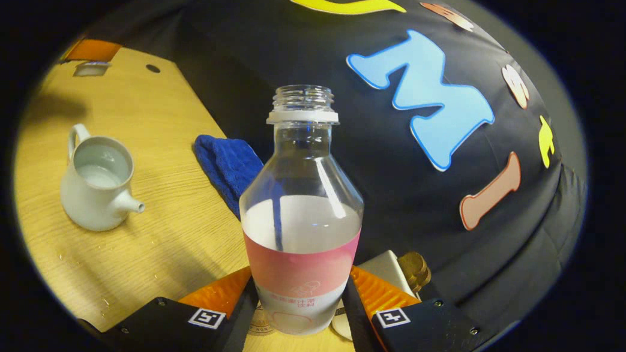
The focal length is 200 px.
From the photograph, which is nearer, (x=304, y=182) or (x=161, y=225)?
(x=304, y=182)

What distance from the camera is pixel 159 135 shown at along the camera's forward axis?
0.809ft

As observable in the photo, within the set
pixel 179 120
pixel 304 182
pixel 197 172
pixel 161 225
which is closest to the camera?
pixel 304 182

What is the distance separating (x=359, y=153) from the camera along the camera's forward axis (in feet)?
1.30

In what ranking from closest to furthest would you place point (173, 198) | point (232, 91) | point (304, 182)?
point (304, 182), point (173, 198), point (232, 91)

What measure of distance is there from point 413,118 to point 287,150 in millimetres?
401

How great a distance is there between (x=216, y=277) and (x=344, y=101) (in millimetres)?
417

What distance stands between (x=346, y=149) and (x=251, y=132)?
219 millimetres

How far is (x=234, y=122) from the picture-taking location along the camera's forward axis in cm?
42.1

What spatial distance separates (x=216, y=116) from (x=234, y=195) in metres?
0.28

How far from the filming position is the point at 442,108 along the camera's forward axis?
36.2cm

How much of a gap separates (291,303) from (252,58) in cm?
52.2

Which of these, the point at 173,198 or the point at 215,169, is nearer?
the point at 173,198

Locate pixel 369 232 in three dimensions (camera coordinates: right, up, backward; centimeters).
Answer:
(13.9, -15.5, -43.1)

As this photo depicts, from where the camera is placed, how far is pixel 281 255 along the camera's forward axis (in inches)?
2.71

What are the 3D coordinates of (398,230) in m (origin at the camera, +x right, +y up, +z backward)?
(0.216, -0.150, -0.424)

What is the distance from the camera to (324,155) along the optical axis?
8.1 centimetres

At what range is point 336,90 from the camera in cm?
37.2

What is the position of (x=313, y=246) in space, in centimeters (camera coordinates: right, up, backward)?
(0.1, -3.0, -6.8)

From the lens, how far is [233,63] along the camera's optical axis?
382 mm

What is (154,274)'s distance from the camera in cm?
11.2

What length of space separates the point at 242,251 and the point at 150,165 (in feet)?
0.66

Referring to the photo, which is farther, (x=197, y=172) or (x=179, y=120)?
(x=179, y=120)
